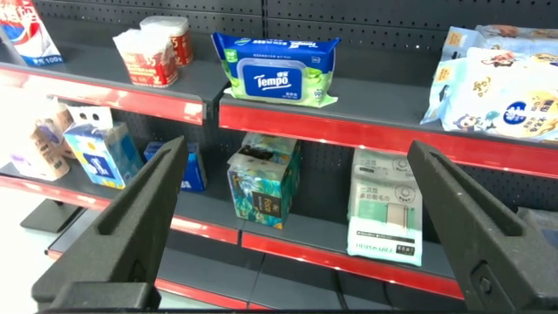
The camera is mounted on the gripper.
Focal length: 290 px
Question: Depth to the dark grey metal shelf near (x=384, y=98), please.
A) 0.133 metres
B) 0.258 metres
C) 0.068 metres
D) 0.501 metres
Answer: D

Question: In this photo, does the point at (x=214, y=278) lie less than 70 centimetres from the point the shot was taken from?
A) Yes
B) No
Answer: B

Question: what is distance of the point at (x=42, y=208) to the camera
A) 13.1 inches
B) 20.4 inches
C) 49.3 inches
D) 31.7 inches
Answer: C

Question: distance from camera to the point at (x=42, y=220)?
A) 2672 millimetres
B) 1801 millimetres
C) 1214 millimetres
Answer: C

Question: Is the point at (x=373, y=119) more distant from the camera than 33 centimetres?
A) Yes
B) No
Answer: A

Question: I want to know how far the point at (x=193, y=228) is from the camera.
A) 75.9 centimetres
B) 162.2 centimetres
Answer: A

